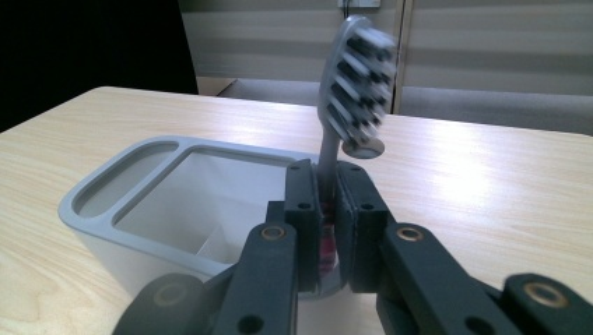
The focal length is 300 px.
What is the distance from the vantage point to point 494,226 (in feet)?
0.834

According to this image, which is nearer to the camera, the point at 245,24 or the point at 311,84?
the point at 245,24

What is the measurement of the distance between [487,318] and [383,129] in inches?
14.18

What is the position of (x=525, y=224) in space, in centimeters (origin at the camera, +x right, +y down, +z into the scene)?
(19.4, 4.7, 25.4)

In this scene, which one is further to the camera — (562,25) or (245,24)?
(245,24)

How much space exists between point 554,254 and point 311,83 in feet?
5.574

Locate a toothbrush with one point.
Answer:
(355, 90)

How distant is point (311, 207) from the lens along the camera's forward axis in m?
0.080

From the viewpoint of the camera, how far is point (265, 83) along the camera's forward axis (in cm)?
204.7

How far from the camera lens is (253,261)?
62mm

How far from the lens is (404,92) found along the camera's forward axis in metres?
1.860

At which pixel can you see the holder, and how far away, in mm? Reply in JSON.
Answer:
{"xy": [132, 210], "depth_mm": 151}

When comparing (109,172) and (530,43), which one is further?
(530,43)

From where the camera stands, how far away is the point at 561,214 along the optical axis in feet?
0.850

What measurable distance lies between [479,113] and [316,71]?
93.0 cm

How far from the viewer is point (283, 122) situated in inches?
16.89

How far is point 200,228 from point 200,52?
1.745 meters

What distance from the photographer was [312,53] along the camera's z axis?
1.531 m

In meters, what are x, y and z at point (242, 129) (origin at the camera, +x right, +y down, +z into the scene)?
(-0.073, -0.054, 0.423)
